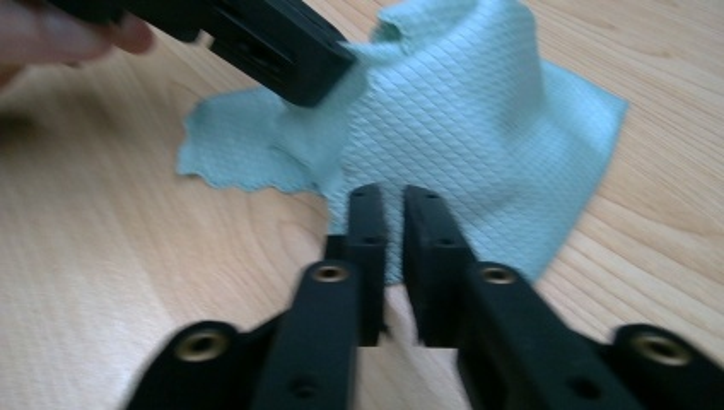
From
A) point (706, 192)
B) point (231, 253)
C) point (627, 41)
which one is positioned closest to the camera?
point (231, 253)

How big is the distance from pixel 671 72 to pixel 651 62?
1.1 cm

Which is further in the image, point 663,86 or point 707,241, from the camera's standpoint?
point 663,86

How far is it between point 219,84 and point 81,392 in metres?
0.133

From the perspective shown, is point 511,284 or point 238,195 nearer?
point 511,284

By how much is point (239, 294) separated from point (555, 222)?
112 millimetres

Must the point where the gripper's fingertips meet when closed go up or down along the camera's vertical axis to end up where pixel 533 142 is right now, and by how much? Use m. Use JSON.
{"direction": "up", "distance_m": 0.028}

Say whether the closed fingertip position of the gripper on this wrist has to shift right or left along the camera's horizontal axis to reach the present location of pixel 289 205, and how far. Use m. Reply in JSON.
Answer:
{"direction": "left", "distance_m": 0.036}

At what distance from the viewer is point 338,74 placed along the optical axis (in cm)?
11.4

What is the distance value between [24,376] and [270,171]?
0.096 meters

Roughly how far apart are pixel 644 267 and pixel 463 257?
103mm

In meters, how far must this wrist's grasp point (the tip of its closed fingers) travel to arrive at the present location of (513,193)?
0.039

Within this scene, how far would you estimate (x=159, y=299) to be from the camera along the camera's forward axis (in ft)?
0.390

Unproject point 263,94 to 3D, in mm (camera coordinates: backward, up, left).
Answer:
(-158, 47, 42)

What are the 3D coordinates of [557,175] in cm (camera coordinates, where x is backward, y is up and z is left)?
(-13.4, 1.1, -7.1)

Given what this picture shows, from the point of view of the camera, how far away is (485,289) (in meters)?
0.061

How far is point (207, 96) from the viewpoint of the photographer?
0.172 metres

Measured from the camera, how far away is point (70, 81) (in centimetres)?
17.4

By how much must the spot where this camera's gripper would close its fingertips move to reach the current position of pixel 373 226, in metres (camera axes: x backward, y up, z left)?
(0.036, 0.002, 0.006)

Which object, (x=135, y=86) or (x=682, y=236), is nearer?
(x=682, y=236)

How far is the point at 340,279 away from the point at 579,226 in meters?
0.114

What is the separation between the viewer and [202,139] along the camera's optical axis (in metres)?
0.153

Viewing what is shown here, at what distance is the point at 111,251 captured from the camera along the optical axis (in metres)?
0.127

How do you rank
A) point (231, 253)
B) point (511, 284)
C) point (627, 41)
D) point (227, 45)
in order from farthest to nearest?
1. point (627, 41)
2. point (231, 253)
3. point (227, 45)
4. point (511, 284)

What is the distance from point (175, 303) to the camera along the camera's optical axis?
0.118m

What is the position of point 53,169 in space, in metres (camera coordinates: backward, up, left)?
(-0.145, 0.014, 0.121)

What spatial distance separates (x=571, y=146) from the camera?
14.3 cm
